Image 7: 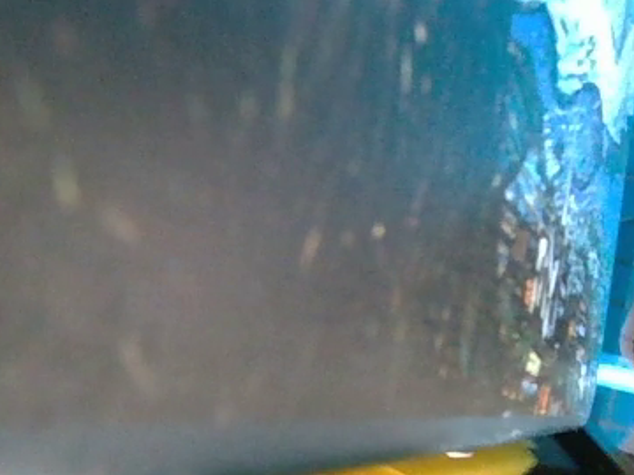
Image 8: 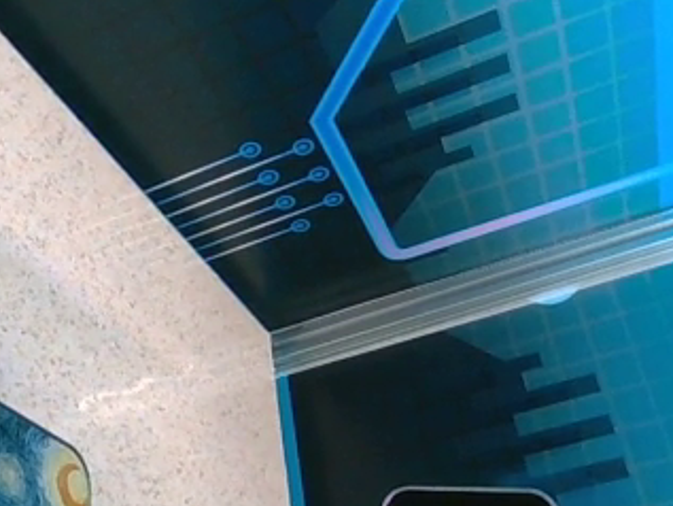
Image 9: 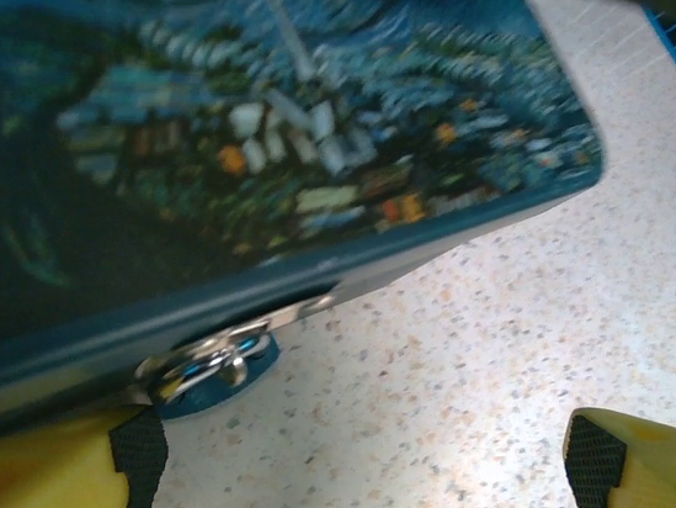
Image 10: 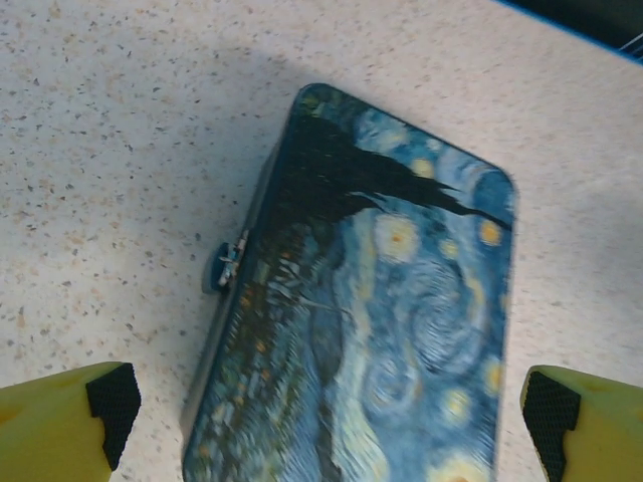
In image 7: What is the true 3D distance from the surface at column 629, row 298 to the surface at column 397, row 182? About 63.7 centimeters.
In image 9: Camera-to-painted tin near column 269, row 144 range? About 5.5 centimeters.
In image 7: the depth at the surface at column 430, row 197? About 7.0 centimeters.
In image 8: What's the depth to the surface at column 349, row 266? About 82.6 centimeters.
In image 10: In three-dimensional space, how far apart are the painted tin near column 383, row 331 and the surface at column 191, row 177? About 13.9 centimeters.
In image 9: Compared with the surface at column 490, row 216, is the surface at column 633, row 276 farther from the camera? Yes.
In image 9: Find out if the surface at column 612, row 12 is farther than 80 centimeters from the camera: No.
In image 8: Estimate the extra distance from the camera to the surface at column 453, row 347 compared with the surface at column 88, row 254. About 32.2 centimeters.
